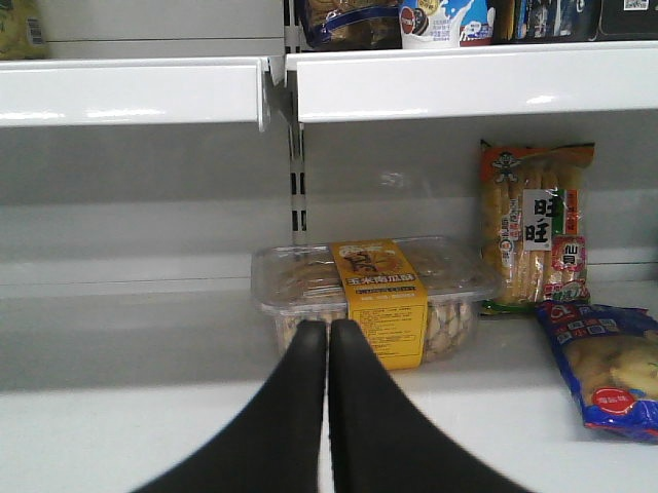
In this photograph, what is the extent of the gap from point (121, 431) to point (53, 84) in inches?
12.03

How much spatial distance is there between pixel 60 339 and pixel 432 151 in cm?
48.9

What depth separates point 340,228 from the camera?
25.53 inches

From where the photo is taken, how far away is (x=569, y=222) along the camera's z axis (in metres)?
0.574

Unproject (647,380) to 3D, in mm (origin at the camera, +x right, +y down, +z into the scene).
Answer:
(257, 122, 410)

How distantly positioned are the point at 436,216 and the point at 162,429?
398mm

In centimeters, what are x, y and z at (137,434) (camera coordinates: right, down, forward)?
(-16.1, 17.2, 42.6)

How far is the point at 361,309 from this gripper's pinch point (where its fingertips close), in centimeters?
32.8

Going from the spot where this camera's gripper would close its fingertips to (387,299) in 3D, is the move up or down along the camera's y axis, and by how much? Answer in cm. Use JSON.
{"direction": "down", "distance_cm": 3.1}

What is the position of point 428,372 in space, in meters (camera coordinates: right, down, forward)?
(0.096, 0.138, 0.491)

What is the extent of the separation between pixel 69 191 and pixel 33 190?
1.80 inches

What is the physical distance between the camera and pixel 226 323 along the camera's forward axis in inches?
23.53

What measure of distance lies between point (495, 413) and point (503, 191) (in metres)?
0.258

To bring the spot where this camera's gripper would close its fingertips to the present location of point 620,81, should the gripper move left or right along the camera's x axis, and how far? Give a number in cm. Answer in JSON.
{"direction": "right", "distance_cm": 13.3}

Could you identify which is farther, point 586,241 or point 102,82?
point 586,241

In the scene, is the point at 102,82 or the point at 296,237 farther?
the point at 296,237

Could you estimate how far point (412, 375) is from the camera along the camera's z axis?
0.486 meters

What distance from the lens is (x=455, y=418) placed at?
42.9cm

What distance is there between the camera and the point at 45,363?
535mm

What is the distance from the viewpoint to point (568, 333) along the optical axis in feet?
1.635

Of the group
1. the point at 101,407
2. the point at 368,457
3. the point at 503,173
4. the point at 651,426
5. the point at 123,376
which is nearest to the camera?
the point at 368,457

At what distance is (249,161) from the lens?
61.8 cm

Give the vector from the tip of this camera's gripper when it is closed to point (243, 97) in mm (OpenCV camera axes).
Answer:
(-43, -97, 132)

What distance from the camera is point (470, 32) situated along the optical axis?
35.9 cm

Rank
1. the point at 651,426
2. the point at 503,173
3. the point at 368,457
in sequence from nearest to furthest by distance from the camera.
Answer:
the point at 368,457 → the point at 651,426 → the point at 503,173

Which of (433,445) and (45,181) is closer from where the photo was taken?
(433,445)

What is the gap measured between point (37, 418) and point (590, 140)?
66.2cm
